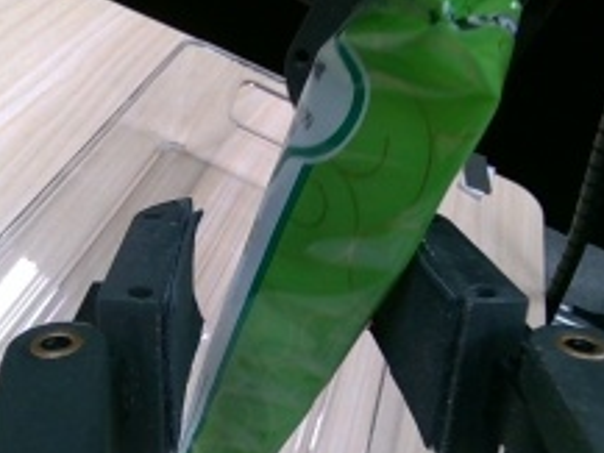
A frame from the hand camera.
- In terms of distance to the camera, which is greater: the container at (79,237) or pixel (538,215)?
- pixel (538,215)
- Out of pixel (6,293) and pixel (488,51), which is closer in?
- pixel (488,51)
- How far does the packet at (354,198) lie from the point of view of this shot?
- 9.2 centimetres
- depth from camera for pixel (549,357)
- 7.3 centimetres
- please estimate depth for pixel (57,248)
- 31.2 centimetres
- Measure the container at (79,237) to the packet at (354,198), straight line.
- 26.3 centimetres
